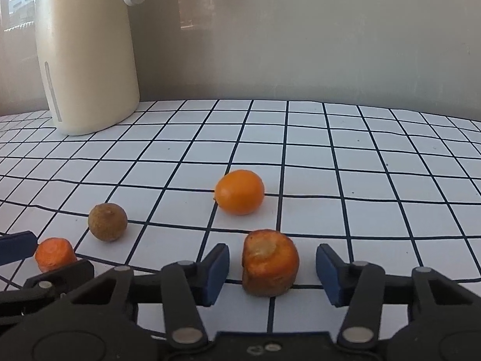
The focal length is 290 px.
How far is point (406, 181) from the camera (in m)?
0.239
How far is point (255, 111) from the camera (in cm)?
34.8
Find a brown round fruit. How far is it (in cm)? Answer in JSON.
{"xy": [107, 216], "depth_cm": 16.8}
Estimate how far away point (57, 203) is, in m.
0.206
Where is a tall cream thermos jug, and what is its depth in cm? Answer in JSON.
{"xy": [85, 36], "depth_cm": 24.4}
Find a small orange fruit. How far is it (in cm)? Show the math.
Location: (239, 191)
Endpoints: (214, 190), (264, 194)
Apparent size = sqrt((264 - 214)**2 + (194 - 190)**2) = 50 px
Real size ~ 3.4 cm
Depth = focal length * real size / apparent size = 290 * 3.4 / 50 = 19.7 cm
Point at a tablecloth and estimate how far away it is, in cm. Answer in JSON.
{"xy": [397, 173], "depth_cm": 24.9}
